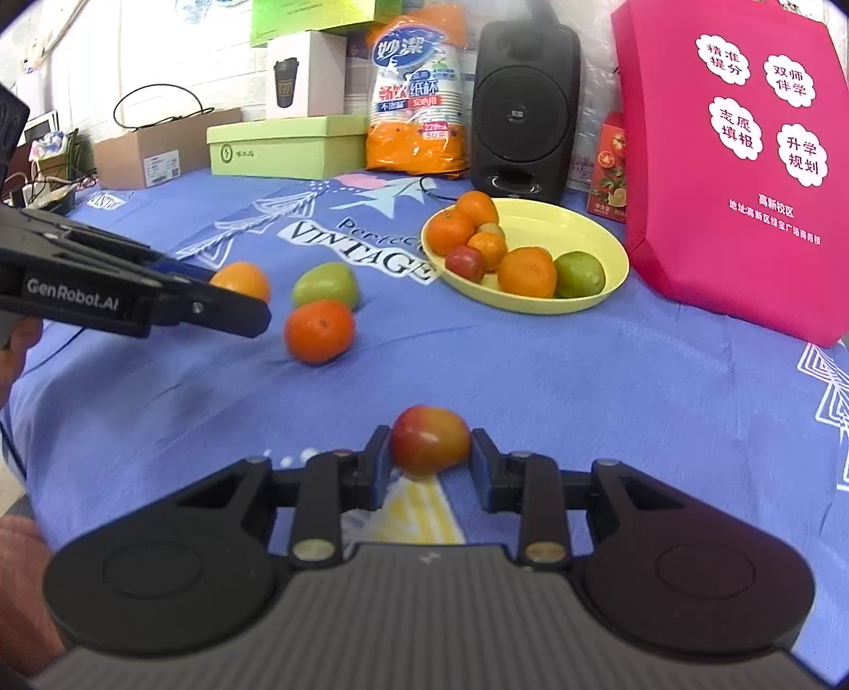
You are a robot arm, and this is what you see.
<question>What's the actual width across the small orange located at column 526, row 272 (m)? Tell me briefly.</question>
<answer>My estimate is 0.042 metres.</answer>
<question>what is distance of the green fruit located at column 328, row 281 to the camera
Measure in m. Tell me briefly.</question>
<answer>The depth is 0.257 metres.</answer>
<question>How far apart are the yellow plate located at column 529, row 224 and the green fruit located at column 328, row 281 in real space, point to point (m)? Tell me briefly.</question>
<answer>0.240 metres</answer>
